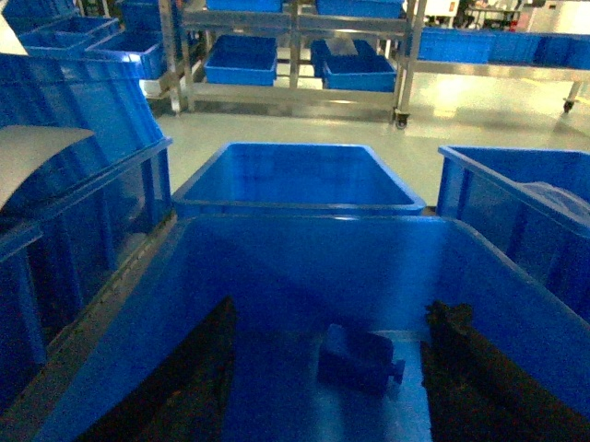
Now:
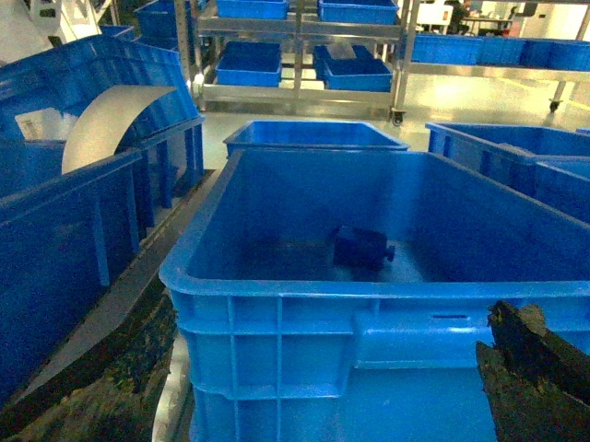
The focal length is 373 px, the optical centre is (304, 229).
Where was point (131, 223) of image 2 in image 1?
[29, 326]
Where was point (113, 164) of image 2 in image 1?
out of view
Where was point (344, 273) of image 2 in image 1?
[330, 402]
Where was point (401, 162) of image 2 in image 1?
[413, 235]
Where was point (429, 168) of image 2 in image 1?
[453, 246]
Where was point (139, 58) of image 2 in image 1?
[62, 79]
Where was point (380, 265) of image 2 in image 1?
[383, 390]
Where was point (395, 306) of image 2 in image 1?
out of view
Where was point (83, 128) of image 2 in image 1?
out of view
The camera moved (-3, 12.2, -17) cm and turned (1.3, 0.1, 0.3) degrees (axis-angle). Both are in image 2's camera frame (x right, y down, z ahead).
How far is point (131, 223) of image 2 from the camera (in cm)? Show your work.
Match in image 1: (29, 326)
Lens distortion: small
Without the rotation = (29, 326) rotated by (-1.3, -0.1, -0.3) degrees = (27, 337)
Shift in y = 337 - 223 = 114 px
Pixels from centre = 337 - 229 = 108 px
Depth = (focal length × move down - pixels from centre × move ahead) / shift = (373 × 12.2 - 108 × (-17)) / 114 = (4550.6 - (-1836)) / 114 = 6386.6 / 114 = 56.0 cm
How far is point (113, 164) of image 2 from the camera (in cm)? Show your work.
Match in image 1: out of view, so can't triangulate
Depth by eye ≈ 47.2 cm
